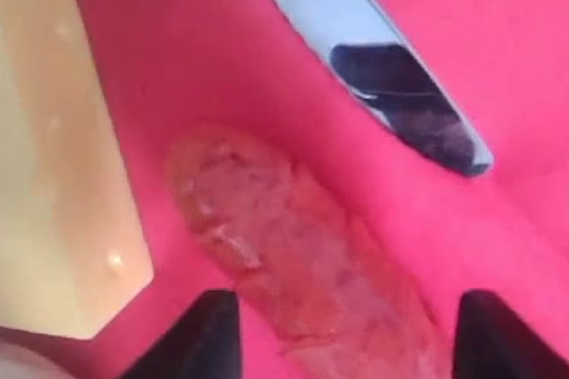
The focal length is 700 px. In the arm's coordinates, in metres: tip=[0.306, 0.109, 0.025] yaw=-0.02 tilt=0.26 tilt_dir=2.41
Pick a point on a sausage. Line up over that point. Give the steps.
Sausage: pixel (305, 260)
Where the gripper would land: (354, 302)
Gap right in the image ≈ -0.010 m
Gap up in the image ≈ 0.007 m
Image right, in the arm's axes = (cos(yaw), sin(yaw)) = (cos(-0.02), sin(-0.02)) = (1.000, -0.020)
Image up, in the arm's axes = (-sin(yaw), cos(yaw)) = (0.020, 1.000)
Move = gap right × image right + gap up × image up = -0.010 × (1.000, -0.020) + 0.007 × (0.020, 1.000) = (-0.010, 0.007) m
Target = tip + move = (0.306, 0.109) + (-0.010, 0.007) = (0.296, 0.116) m
Length of the move = √((-0.010)² + 0.007²) = 0.012 m
Lined up to begin with (within 0.02 m)? 0.012 < 0.02, so yes
